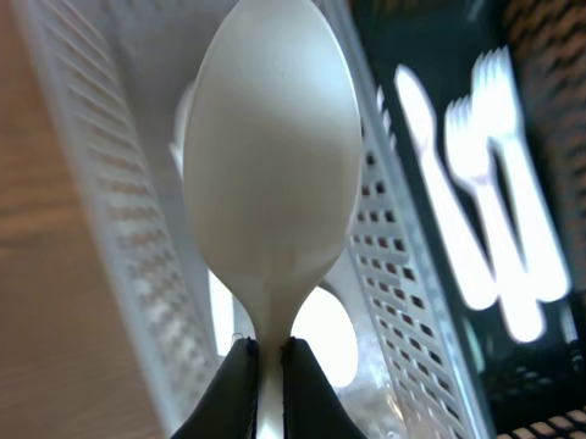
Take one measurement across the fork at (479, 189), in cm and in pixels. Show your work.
Actual size ~ 15.9 cm
Edge pixels: (452, 103), (528, 341)
Size in pixels = sqrt((528 - 452)**2 + (341 - 103)**2) = 250 px
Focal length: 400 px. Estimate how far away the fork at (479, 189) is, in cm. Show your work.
Depth = focal length * actual size / size in pixels = 400 * 15.9 / 250 = 25.4 cm
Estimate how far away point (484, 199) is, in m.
0.246
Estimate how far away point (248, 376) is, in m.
0.073
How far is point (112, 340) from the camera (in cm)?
24.8
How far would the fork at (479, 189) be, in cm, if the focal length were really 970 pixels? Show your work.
Depth = focal length * actual size / size in pixels = 970 * 15.9 / 250 = 61.7 cm
